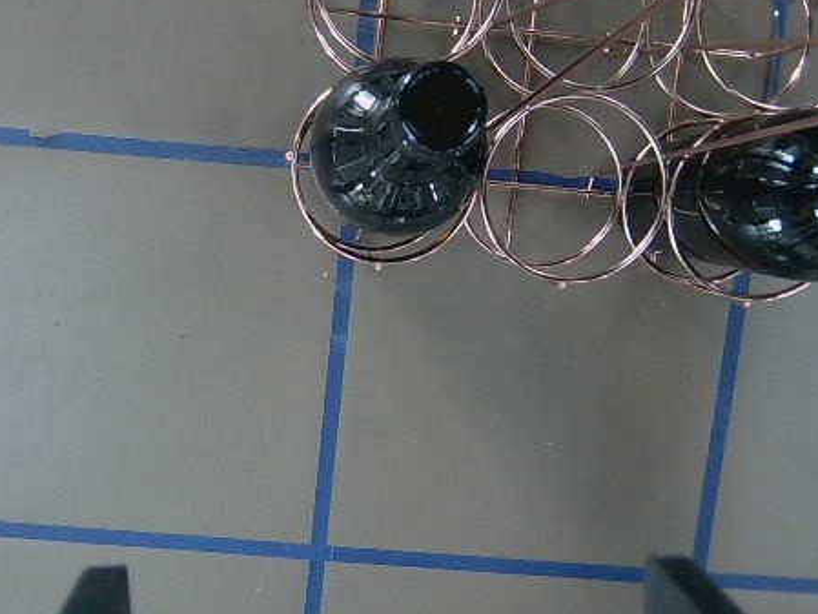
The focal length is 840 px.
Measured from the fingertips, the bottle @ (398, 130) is 13.2 cm away.
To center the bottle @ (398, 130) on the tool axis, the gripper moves 1.1 cm right and 9.1 cm up.
